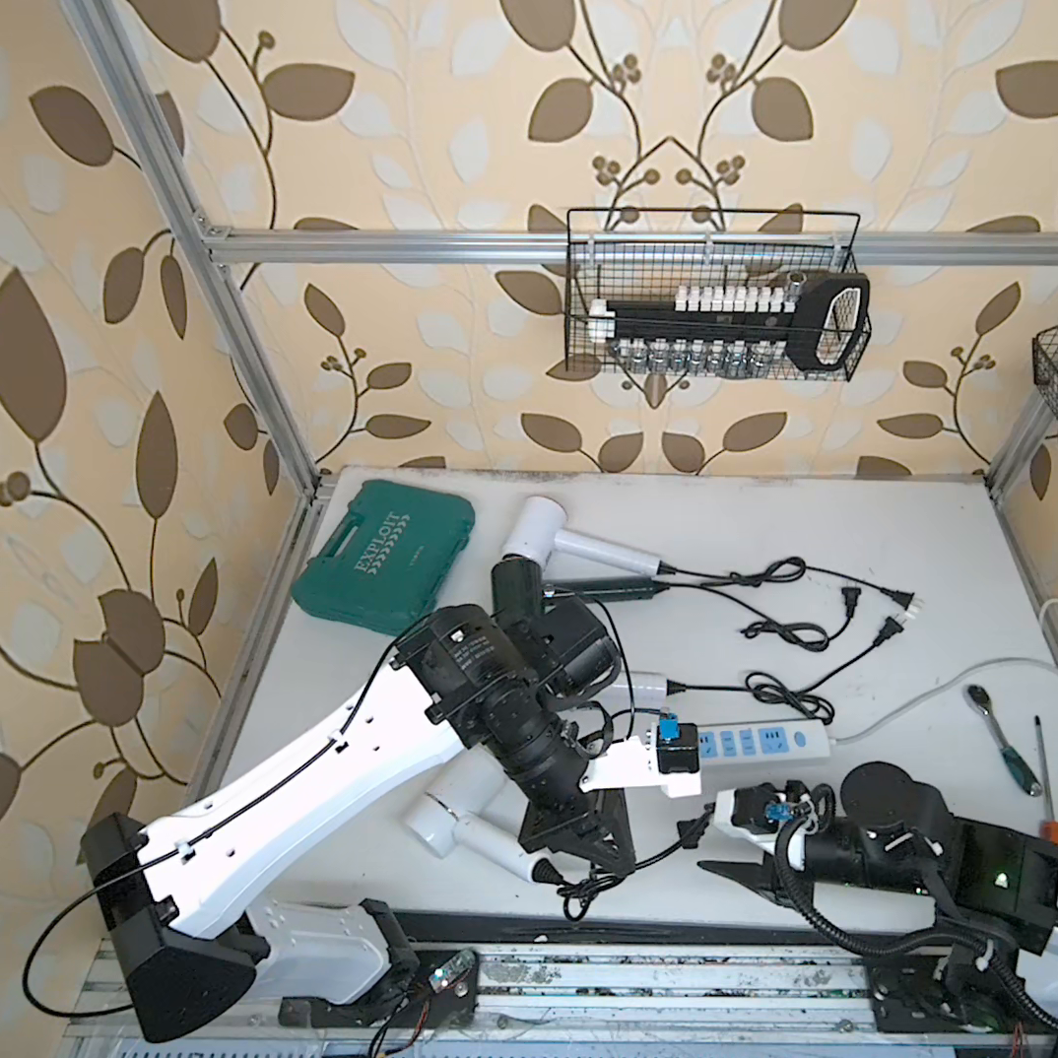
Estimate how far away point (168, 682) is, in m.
0.910
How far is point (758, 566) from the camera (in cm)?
111.3
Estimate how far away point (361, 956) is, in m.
0.606
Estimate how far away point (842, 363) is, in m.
0.905
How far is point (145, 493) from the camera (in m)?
0.851
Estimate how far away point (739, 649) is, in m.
1.027
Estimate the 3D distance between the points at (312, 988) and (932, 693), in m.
0.794
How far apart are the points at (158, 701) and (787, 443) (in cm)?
97.8
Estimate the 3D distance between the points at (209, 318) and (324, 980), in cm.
84.7
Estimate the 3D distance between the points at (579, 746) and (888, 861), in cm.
25.4
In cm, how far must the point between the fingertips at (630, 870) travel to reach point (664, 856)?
3.0
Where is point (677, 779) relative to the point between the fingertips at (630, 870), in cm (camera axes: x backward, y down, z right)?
5.3, -9.1, 3.3
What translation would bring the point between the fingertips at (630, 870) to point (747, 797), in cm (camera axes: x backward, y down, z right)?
0.9, -6.3, 9.4
